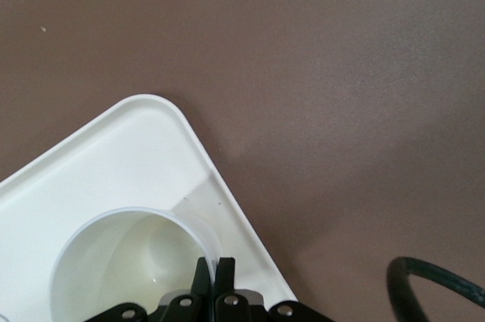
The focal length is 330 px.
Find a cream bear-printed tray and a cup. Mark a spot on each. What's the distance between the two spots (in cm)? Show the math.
Cream bear-printed tray: pixel (139, 155), depth ~ 22.8 cm
Cup: pixel (135, 255), depth ~ 21.1 cm
Gap in the image plane ~ 6.5 cm
Depth gap = 22.8 - 21.1 = 1.7 cm
Straight-line distance = sqrt(gap in the image plane**2 + depth gap**2) = sqrt(6.5**2 + 1.7**2) = 6.7 cm
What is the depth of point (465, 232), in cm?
20.2
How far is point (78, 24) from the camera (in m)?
0.240
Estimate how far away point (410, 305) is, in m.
0.202
